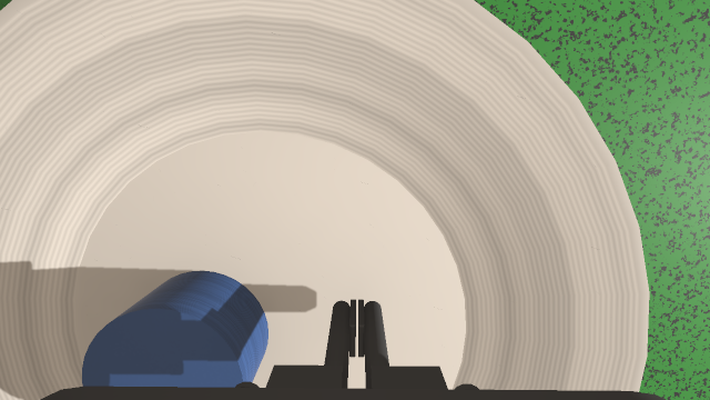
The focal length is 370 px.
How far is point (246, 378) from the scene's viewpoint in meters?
0.108

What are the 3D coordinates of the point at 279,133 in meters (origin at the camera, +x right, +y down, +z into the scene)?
(-0.025, -0.022, 0.123)

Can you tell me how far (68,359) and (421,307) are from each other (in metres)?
0.132

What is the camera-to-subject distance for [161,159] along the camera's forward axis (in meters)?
0.125

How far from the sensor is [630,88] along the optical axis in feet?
0.405

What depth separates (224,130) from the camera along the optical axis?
4.83 inches

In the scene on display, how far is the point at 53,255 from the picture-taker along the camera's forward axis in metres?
0.128

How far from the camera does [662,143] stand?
0.415 ft

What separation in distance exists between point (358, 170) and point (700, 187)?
0.120 meters

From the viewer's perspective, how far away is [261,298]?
133mm

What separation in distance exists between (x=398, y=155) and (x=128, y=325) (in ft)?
0.310

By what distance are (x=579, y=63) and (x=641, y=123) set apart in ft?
0.099

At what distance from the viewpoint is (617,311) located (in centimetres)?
11.7

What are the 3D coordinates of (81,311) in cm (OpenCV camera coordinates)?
(-10.0, 4.1, 13.4)
